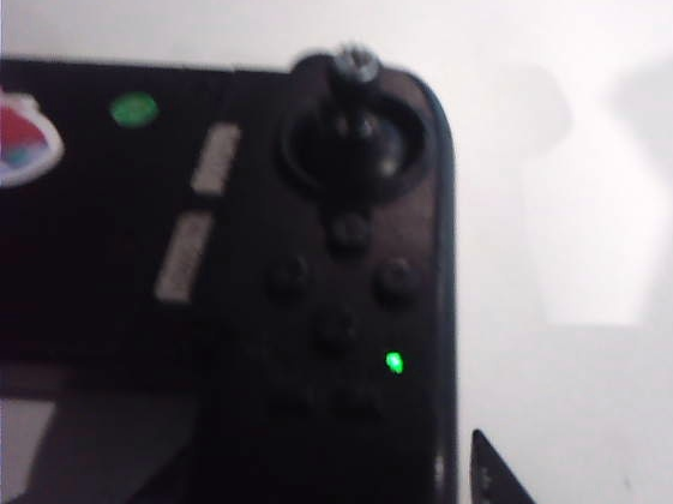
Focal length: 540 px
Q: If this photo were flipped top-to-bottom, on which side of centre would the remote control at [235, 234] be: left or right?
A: Left
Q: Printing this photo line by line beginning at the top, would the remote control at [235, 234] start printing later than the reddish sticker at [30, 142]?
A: Yes
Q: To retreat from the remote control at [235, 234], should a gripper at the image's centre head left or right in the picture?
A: Right
